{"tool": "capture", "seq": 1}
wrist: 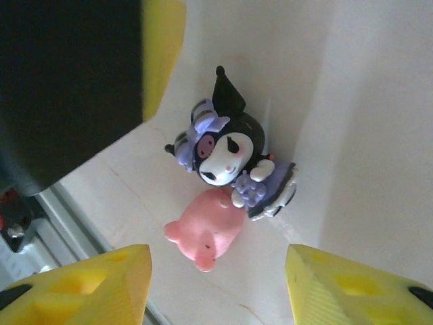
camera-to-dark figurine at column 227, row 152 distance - 11.3 cm
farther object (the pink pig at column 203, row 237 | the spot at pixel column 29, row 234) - The spot at pixel column 29, row 234
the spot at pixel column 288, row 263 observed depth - 9.2 cm
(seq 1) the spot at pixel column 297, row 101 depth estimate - 12.5 cm
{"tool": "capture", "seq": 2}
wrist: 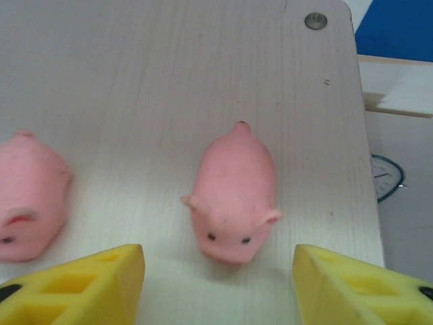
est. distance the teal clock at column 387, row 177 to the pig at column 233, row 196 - 41.8 cm
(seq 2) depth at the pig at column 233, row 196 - 8.6 cm
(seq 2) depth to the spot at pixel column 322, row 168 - 11.5 cm
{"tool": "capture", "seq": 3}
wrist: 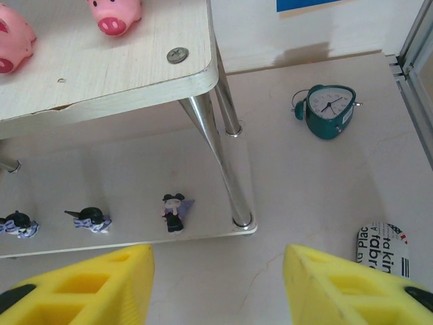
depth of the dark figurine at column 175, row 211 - 37.8 cm
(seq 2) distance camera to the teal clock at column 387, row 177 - 41.1 cm
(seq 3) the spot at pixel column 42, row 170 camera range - 52.2 cm
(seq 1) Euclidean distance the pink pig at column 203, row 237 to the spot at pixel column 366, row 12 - 12.3 cm
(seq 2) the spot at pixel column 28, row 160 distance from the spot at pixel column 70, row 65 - 7.0 cm
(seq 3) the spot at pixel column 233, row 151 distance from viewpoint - 44.7 cm
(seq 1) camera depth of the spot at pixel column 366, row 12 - 10.7 cm
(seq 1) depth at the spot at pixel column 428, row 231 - 11.2 cm
